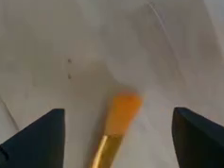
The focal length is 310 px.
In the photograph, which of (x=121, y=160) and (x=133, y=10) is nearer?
(x=133, y=10)

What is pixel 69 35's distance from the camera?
0.117 metres

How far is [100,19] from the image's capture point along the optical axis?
0.116 metres

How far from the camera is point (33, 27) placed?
0.115 m

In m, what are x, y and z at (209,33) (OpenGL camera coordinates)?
(0.038, 0.020, -0.121)

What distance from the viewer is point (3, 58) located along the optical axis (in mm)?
119

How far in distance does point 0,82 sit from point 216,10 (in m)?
0.089

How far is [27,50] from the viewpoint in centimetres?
11.8

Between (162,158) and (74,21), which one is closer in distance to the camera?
(74,21)

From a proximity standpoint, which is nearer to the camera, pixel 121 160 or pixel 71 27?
pixel 71 27

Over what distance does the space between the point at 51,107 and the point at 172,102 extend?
5.0 centimetres

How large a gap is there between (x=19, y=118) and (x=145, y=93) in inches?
2.10

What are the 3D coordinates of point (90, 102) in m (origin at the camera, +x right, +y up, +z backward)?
(-0.009, -0.007, -0.127)

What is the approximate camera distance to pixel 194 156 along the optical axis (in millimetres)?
91

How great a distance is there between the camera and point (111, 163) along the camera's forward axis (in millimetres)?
133

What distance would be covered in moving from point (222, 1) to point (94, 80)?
0.190 ft

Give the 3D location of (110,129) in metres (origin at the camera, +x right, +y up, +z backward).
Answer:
(-0.001, -0.019, -0.129)

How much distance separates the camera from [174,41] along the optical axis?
12.1 cm

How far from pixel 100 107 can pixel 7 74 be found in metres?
0.040

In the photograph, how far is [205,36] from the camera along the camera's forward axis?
121 millimetres
